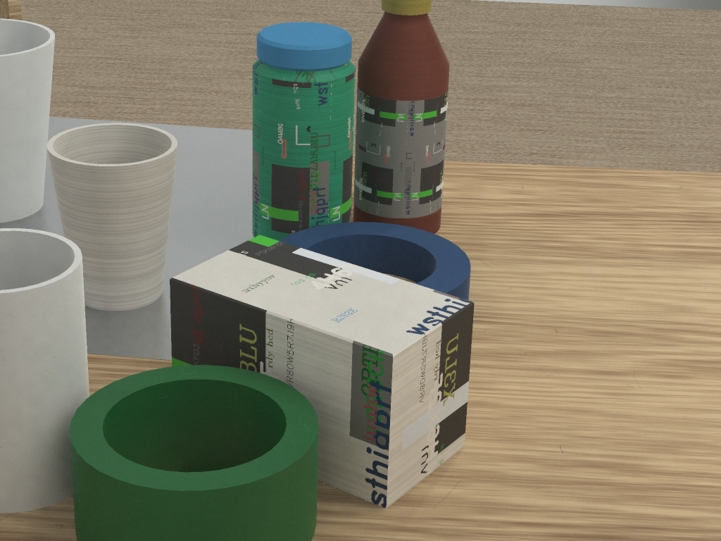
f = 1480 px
- Need the farther of the bottle at (401, 120) and the spot at (370, 535) from the camera.
- The bottle at (401, 120)
- At what distance from the camera does the jar at (302, 128) appear?
- ~0.848 m
- depth of the spot at (59, 78) relative to the cup at (116, 208), how much more
- ~3.528 m
